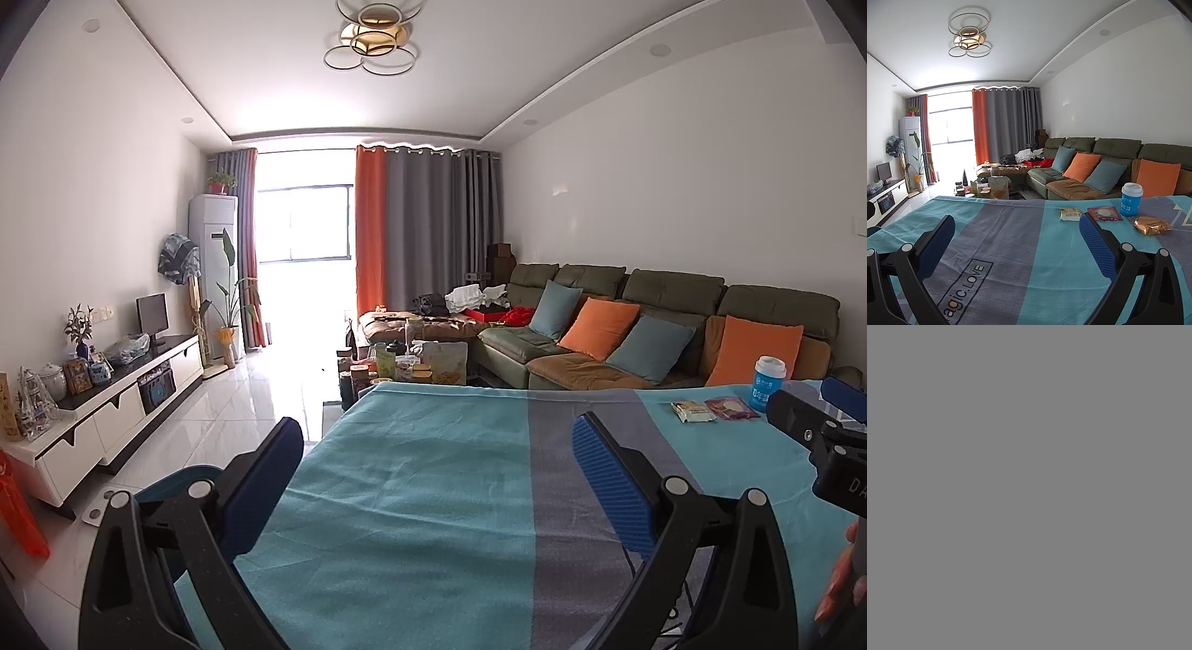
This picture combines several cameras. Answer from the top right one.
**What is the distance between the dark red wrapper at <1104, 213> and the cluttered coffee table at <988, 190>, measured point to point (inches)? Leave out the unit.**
36.1

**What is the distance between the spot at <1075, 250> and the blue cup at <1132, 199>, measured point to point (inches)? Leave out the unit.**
7.7

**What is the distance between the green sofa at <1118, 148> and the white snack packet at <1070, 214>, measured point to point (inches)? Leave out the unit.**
59.0

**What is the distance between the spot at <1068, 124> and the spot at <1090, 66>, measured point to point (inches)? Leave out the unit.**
47.6

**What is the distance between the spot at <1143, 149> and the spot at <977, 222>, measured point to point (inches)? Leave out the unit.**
62.2

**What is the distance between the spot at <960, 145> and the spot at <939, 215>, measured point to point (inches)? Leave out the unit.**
140.1

